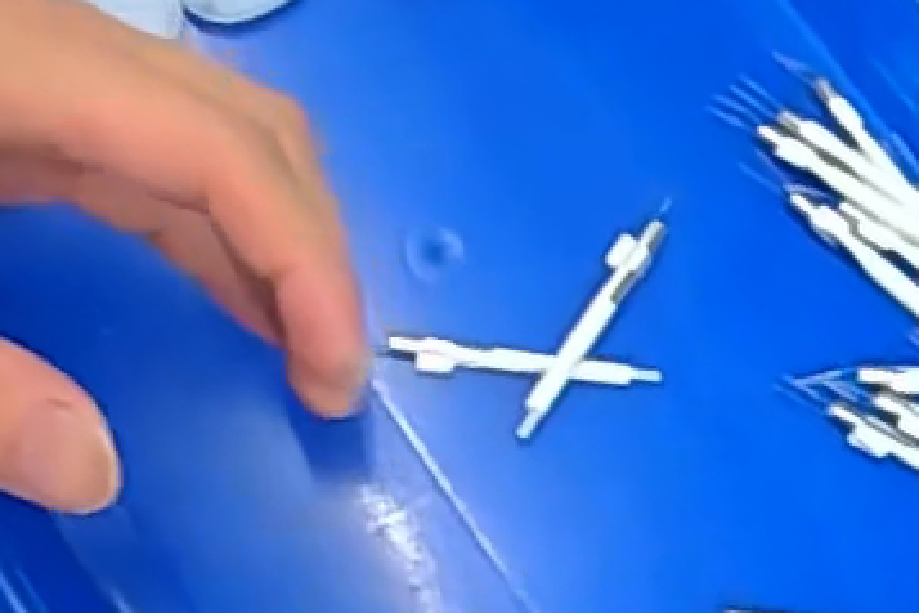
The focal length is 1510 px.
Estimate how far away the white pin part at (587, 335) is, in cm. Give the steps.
Opposite edges: (662, 216), (517, 437)
Actual size ≈ 5.9 cm
Size in pixels = √((662 − 517)² + (437 − 216)²) = 264 px
Distance = focal length × actual size ÷ size in pixels = 1510 × 5.9 ÷ 264 = 33.7 cm
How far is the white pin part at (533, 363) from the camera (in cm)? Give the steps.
Opposite edges: (383, 354), (656, 370)
Actual size ≈ 6.1 cm
Size in pixels = √((656 − 383)² + (370 − 354)²) = 273 px
Distance = focal length × actual size ÷ size in pixels = 1510 × 6.1 ÷ 273 = 33.7 cm
